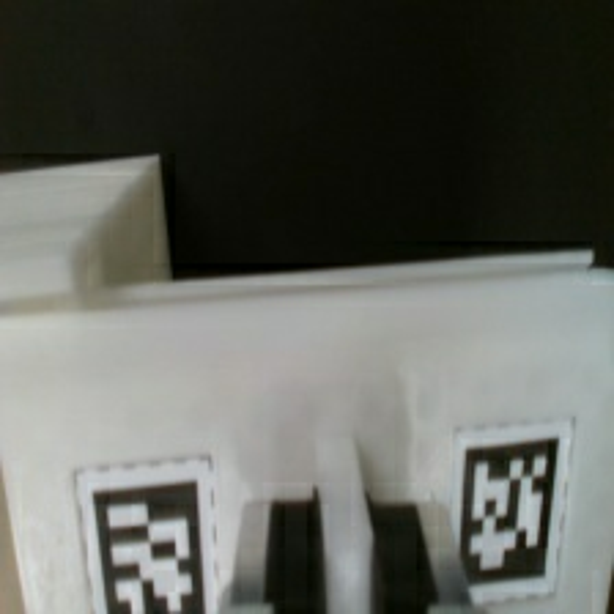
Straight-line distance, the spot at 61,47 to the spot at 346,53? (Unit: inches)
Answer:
3.1
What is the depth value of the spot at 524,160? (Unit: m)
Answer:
0.134
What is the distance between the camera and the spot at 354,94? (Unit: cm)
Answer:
12.7
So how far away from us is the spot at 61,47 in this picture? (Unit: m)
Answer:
0.121
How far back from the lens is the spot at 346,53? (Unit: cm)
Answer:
12.5
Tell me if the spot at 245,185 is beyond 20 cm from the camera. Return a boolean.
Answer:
false
